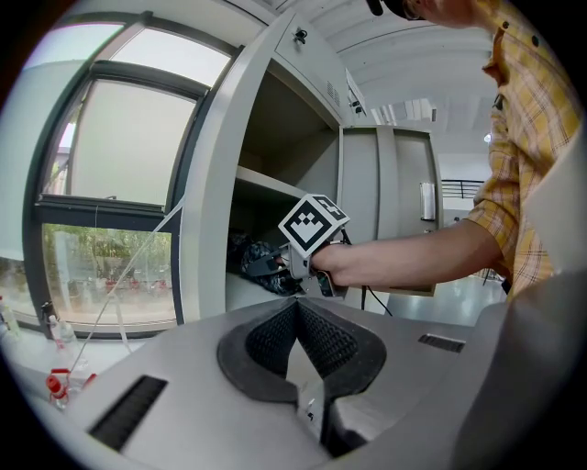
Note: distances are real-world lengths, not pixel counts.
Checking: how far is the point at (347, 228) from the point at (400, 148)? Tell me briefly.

Roughly 25.7 centimeters.

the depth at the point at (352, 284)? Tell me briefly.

19.1 centimeters or so.

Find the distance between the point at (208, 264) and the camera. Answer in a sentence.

I'd say 13.0 centimeters.

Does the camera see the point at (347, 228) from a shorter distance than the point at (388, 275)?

No

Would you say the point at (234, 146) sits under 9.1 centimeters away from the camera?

No

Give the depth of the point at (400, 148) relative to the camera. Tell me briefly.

27.2 centimeters, roughly.

